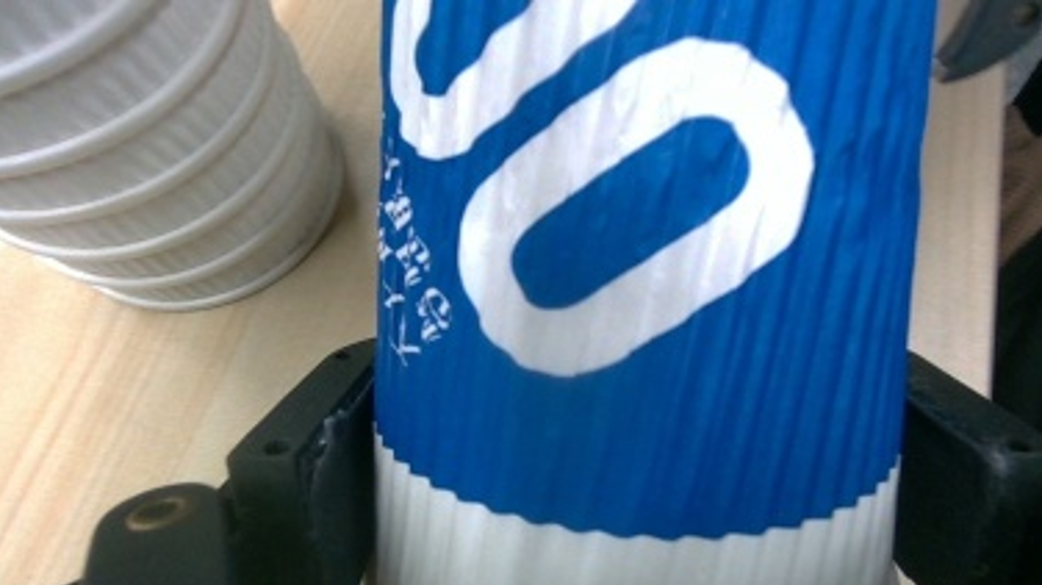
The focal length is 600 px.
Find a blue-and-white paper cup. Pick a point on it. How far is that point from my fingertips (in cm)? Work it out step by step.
Where the fingertips would meet: at (608, 373), depth ≈ 11.4 cm
Blue-and-white paper cup: at (652, 151), depth ≈ 4.6 cm
Forward = object depth - fingertip depth = 4.6 - 11.4 = -6.8 cm
Right of the fingertips ≈ -0.2 cm
Down from the fingertips ≈ -2.1 cm
Straight-line distance = √(forward² + right² + down²) = √((-6.8)² + (-0.2)² + (-2.1)²) = 7.1 cm
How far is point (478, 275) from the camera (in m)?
0.050
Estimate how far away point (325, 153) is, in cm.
15.9
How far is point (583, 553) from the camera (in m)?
0.049
